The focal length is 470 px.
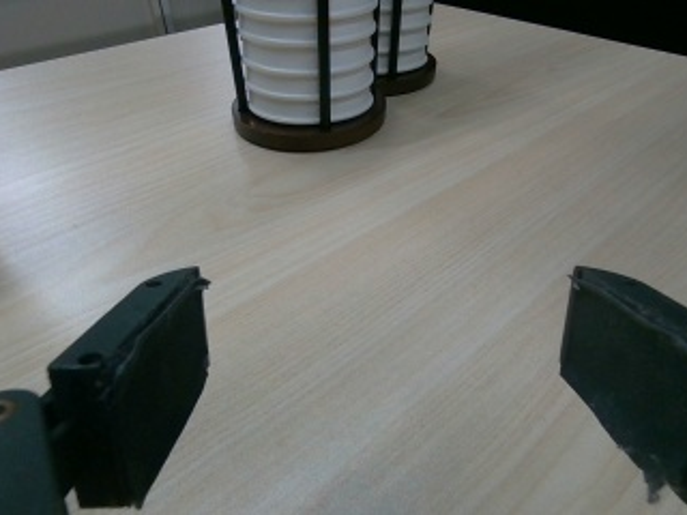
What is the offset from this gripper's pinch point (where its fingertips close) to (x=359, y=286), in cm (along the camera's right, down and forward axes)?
(-0.4, 0.5, 8.9)

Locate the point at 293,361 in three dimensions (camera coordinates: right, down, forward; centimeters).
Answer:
(-1.9, 3.8, 17.2)

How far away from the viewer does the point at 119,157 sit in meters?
0.295

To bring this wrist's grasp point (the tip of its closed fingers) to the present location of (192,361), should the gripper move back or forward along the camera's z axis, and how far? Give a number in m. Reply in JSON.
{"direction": "back", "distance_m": 0.023}

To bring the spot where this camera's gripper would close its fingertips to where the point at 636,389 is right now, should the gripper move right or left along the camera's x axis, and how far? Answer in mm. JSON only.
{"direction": "right", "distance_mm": 38}

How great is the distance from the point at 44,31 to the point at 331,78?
1.549m

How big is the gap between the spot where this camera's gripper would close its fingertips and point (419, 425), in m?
0.062

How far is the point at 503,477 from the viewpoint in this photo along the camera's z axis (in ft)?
0.453

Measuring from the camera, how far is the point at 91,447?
0.213ft

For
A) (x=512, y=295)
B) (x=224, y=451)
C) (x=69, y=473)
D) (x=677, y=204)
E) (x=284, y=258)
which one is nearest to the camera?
(x=69, y=473)

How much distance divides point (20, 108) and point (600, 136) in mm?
426

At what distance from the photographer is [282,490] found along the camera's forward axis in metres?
0.136

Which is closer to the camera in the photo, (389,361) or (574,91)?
(389,361)

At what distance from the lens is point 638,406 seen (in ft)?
0.248

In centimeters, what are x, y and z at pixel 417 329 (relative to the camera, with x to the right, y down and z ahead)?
(2.9, 2.8, 18.3)

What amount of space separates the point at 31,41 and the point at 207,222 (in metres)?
1.574

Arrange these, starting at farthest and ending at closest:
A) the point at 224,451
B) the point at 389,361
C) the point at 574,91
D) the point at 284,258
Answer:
the point at 574,91 → the point at 284,258 → the point at 389,361 → the point at 224,451

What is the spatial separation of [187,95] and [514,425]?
34.1 cm

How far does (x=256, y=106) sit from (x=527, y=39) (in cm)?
31.8

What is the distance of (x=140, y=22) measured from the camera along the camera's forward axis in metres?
1.556

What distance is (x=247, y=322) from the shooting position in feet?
0.614

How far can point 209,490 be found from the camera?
137 millimetres

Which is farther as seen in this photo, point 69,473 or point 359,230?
point 359,230

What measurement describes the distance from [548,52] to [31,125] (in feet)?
1.445

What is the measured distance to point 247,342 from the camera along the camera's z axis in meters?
0.180

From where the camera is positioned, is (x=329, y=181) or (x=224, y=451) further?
(x=329, y=181)

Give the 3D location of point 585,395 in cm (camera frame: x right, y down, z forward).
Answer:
(4.7, 2.7, 9.0)
